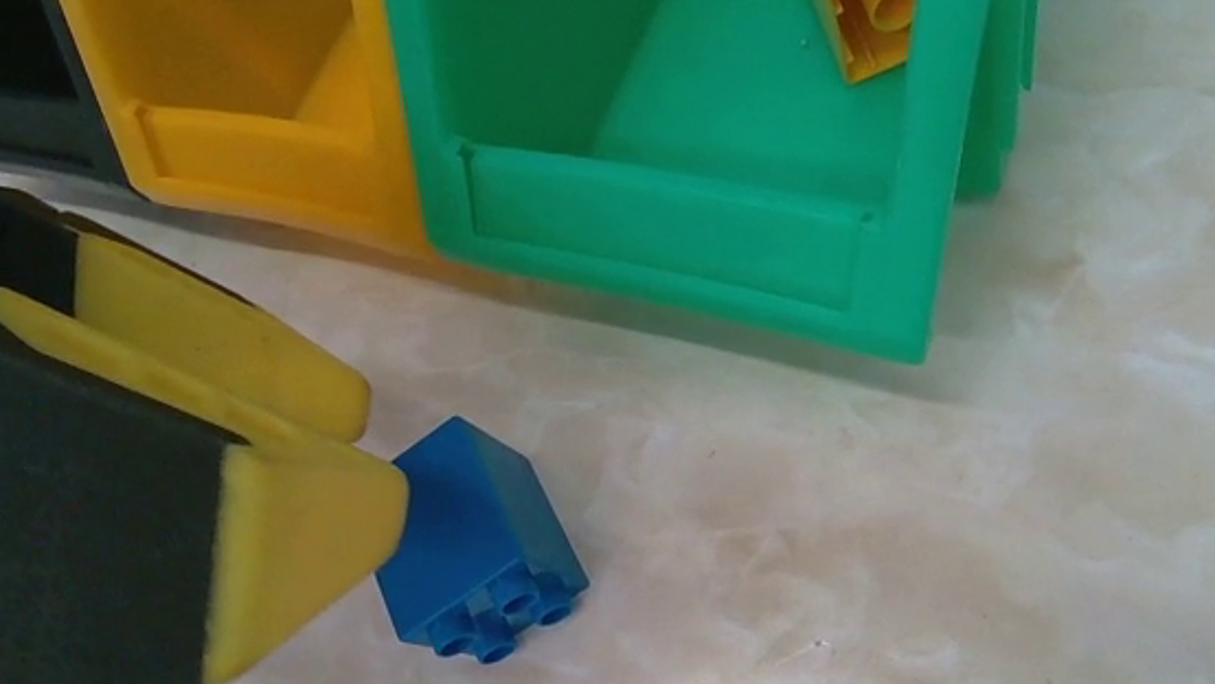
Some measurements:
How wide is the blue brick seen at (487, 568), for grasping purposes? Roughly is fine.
0.04 meters
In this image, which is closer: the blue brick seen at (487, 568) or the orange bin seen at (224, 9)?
the blue brick
